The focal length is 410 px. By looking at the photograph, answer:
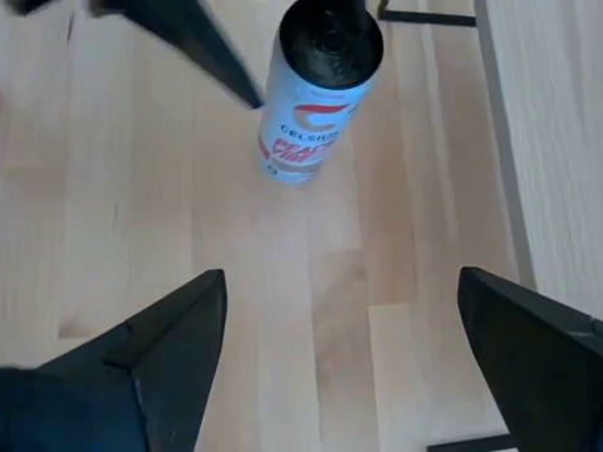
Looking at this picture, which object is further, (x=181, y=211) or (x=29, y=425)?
(x=181, y=211)

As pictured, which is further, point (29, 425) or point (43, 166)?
point (43, 166)

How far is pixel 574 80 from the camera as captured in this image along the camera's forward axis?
0.796 feet

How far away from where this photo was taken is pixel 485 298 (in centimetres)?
9.3

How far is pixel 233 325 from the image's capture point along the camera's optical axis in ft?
1.044

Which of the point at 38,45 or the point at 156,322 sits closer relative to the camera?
the point at 156,322

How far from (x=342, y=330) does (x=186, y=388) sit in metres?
0.264

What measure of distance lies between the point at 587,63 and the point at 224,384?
326 mm

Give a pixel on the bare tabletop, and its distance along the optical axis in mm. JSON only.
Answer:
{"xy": [342, 283], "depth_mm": 341}

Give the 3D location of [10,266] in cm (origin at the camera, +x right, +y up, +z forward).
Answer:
(-21.3, -3.0, 29.8)

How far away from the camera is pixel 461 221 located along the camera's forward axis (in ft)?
1.221

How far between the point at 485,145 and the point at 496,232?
0.283 ft

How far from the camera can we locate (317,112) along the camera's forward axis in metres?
0.228

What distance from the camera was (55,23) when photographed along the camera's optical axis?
34.1 centimetres

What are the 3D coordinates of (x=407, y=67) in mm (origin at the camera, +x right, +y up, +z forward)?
(103, 154, 395)

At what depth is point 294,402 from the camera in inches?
12.40

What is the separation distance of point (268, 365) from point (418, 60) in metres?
0.315

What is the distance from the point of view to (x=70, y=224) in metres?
0.312
